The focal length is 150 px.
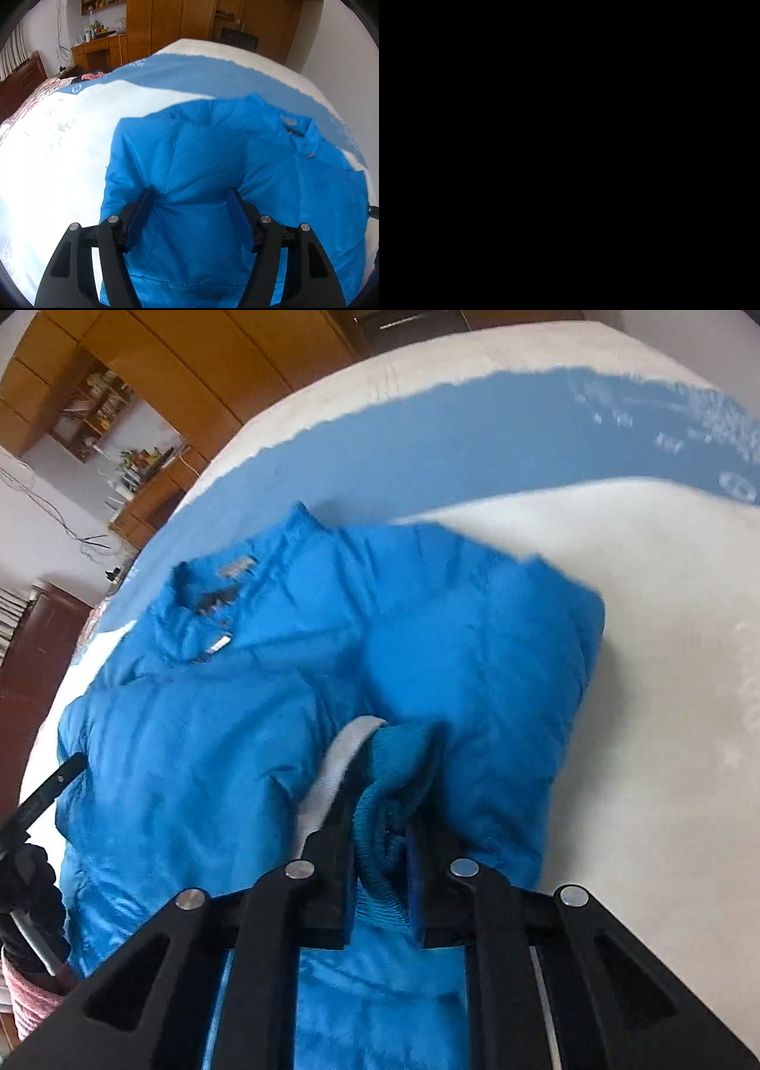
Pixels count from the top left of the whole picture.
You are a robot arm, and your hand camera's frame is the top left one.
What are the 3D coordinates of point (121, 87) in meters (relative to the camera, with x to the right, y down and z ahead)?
(-0.135, -0.138, 0.246)

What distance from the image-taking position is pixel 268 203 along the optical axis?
0.388ft

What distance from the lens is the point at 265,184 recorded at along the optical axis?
129 mm

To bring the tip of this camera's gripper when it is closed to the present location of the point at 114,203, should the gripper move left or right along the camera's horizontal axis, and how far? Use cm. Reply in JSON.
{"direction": "left", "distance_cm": 6.1}

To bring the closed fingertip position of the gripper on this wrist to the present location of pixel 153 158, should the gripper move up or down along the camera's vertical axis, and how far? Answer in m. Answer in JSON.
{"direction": "up", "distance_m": 0.033}

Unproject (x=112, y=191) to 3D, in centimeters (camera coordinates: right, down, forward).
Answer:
(-6.5, 3.0, 10.9)

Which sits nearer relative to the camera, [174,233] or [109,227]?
[109,227]

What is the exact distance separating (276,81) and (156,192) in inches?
20.98

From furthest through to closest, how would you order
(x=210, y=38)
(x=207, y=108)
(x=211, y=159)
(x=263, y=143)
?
(x=210, y=38), (x=207, y=108), (x=263, y=143), (x=211, y=159)

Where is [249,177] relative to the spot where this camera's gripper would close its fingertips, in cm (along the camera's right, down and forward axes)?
(5.9, -1.5, 0.1)

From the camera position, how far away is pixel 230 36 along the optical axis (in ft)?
3.710

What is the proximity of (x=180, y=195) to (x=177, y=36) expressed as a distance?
1904 mm

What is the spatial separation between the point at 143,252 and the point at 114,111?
20.5cm

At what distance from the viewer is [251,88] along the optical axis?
314 mm

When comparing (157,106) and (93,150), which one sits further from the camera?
(157,106)

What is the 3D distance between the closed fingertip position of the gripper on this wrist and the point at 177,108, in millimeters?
113

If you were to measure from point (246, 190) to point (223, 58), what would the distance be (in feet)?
1.743

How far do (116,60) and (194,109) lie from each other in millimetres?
2179

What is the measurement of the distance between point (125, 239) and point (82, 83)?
41.1cm

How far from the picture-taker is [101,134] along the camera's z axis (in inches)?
6.97

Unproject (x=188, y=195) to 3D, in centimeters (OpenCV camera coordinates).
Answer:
(-0.1, 3.2, 11.5)

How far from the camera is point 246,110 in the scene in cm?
20.0

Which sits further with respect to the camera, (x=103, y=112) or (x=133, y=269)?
(x=103, y=112)

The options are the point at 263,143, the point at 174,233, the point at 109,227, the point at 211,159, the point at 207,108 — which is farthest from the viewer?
the point at 207,108

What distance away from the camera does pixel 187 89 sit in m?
0.263

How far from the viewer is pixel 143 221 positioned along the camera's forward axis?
0.090 metres

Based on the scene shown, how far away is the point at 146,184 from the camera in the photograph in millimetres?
118
